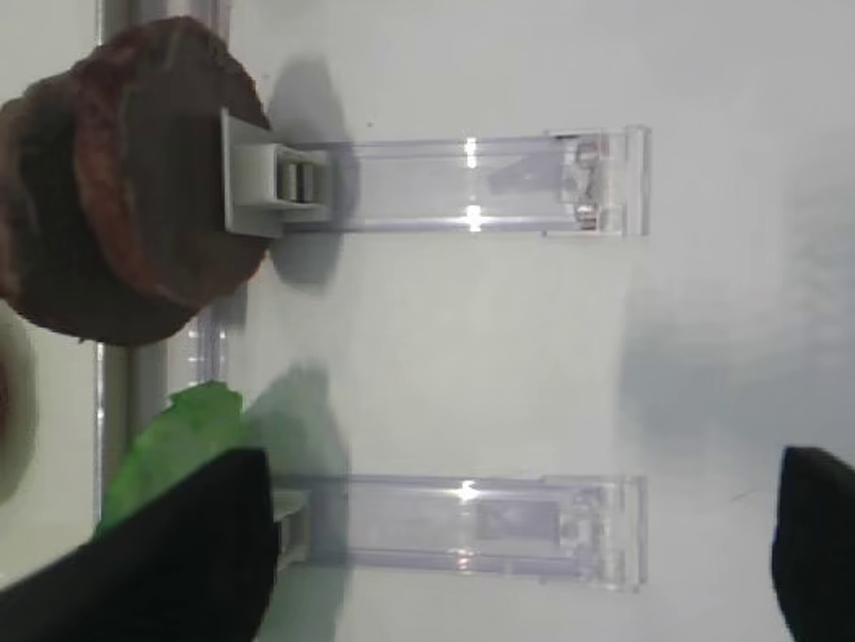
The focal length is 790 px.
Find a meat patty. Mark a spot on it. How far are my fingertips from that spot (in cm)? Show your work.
Where the fingertips would meet: pixel (522, 499), depth ≈ 12.2 cm
Meat patty: pixel (153, 88), depth ≈ 22.6 cm
Forward = object depth - fingertip depth = 22.6 - 12.2 = 10.4 cm
Right of the fingertips ≈ -10.5 cm
Down from the fingertips ≈ -9.5 cm
Straight-line distance = √(forward² + right² + down²) = √(10.4² + (-10.5)² + (-9.5)²) = 17.6 cm
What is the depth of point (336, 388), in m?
0.304
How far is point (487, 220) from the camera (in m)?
0.291
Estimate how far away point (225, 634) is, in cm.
10.5
